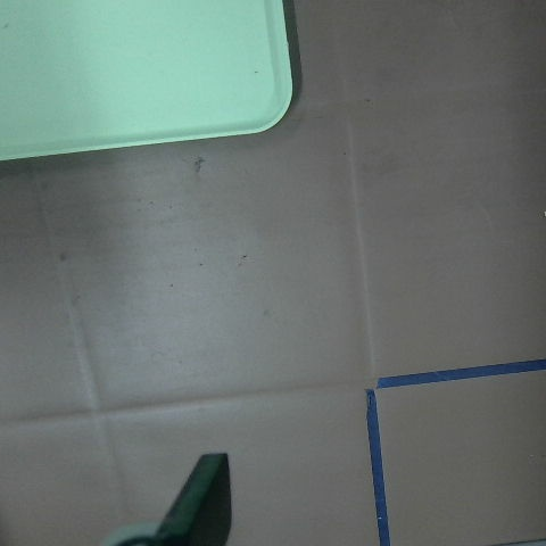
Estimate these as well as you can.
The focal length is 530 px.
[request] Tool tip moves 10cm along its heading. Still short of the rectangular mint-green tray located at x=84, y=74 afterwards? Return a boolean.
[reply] true
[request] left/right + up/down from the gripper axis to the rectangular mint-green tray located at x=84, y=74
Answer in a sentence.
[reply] To line the gripper up with the rectangular mint-green tray located at x=84, y=74 in its own frame, it should move 8.3in to the left and 7.2in up.
